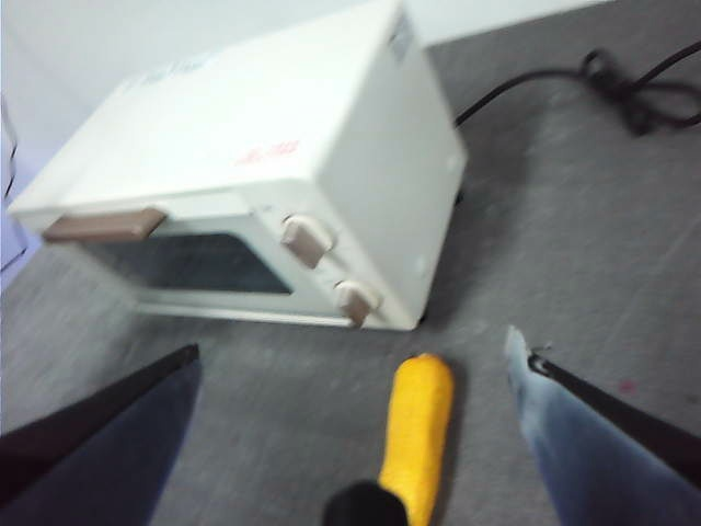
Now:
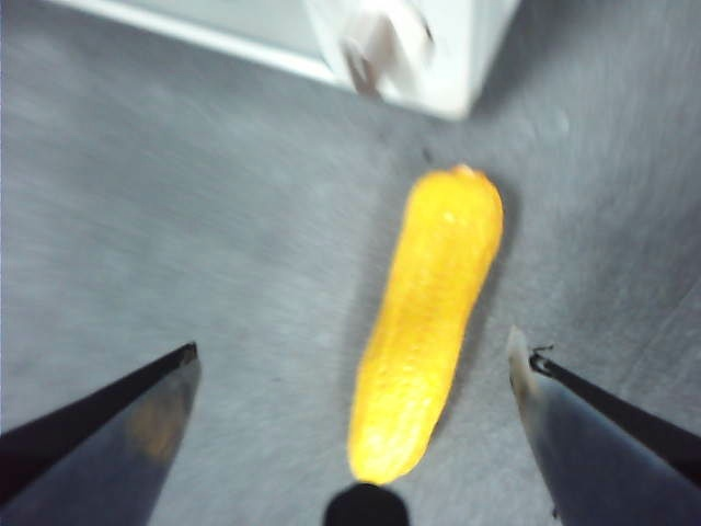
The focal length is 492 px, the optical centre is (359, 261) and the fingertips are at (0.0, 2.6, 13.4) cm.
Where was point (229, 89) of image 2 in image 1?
[301, 343]
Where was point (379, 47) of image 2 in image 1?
[354, 302]
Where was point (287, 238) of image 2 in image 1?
[341, 418]
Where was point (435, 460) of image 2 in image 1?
out of view
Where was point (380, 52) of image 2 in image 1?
[355, 304]
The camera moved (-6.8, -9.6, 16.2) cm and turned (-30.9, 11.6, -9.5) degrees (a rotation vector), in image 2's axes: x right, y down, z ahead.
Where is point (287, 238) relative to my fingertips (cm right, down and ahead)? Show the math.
Same point in image 1: (341, 418)
Lens distortion: small
Corrected for the turn = (341, 418) rotated by (30.9, -11.6, 9.5) degrees = (235, 133)
Shift in y = 133 - 238 = -105 px
Pixels from centre = 133 - 261 = -128 px
Depth = (focal length × move down - pixels from centre × move ahead) / shift = (492 × (-9.6) - (-128) × 16.2) / (-105) = (-4723.2 - (-2073.6)) / (-105) = -2649.6 / (-105) = 25.2 cm
Right of the camera = (x - centre x) × depth / focal length = (287 - 359) × 25.2 / 492 = -3.7 cm
Down from the camera = (y - centre y) × depth / focal length = (238 - 261) × 25.2 / 492 = -1.2 cm
From the fingertips = (right, down, depth) - fingertips = (-3.7, -1.2, 25.2) - (0.0, 2.6, 13.4) = (-3.7, -3.8, 11.8) cm
Between the fingers? no
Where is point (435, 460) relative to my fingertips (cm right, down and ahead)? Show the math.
Same point in image 1: out of view, so can't triangulate
Depth ≈ 21.5 cm
Right of the camera = (x - centre x) × depth / focal length = (435 - 359) × 21.5 / 492 = 3.3 cm
Down from the camera = (y - centre y) × depth / focal length = (460 - 261) × 21.5 / 492 = 8.7 cm
From the fingertips = (right, down, depth) - fingertips = (3.3, 8.7, 21.5) - (0.0, 2.6, 13.4) = (3.3, 6.1, 8.1) cm
Between the fingers? no
